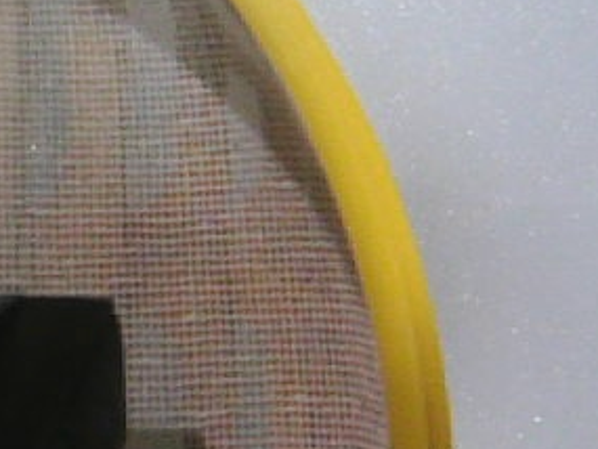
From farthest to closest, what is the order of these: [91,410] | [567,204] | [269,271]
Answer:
[567,204], [269,271], [91,410]

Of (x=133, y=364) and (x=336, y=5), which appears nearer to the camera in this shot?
(x=133, y=364)

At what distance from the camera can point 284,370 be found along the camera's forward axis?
152 millimetres

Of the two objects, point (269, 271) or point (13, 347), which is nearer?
point (13, 347)

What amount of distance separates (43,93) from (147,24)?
0.064ft

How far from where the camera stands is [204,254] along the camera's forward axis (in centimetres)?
15.6

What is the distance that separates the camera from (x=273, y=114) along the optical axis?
151 millimetres

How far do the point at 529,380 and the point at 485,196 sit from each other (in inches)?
1.33

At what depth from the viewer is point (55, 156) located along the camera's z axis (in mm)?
160

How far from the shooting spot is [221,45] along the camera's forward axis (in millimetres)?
152

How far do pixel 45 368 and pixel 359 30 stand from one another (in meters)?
0.106

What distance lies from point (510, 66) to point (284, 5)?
2.80 inches

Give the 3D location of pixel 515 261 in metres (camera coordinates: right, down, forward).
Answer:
(0.039, 0.007, 0.184)

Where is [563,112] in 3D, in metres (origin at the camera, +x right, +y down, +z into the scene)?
(0.049, -0.021, 0.185)

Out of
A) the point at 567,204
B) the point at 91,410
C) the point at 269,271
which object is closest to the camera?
the point at 91,410

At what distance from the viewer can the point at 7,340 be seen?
107 mm

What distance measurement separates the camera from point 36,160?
160 mm

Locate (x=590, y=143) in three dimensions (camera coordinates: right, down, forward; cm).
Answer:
(5.3, -1.5, 18.5)

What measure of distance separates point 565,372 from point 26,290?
9.2 centimetres

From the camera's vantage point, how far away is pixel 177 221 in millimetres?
157

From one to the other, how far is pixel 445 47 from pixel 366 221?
7.4cm

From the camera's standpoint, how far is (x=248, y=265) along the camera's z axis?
154 millimetres
